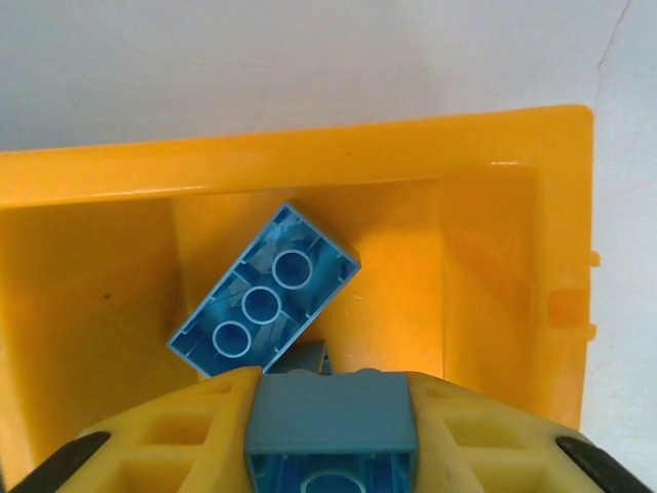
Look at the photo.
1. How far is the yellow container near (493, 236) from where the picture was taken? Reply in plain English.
Estimated at 0.095 m.
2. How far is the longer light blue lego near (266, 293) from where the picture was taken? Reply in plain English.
Estimated at 0.124 m.
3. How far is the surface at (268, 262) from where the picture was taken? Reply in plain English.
Estimated at 0.127 m.
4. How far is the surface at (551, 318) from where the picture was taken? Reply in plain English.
Estimated at 0.075 m.
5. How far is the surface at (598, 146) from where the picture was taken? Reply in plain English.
Estimated at 0.138 m.
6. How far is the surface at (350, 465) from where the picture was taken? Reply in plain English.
Estimated at 0.072 m.
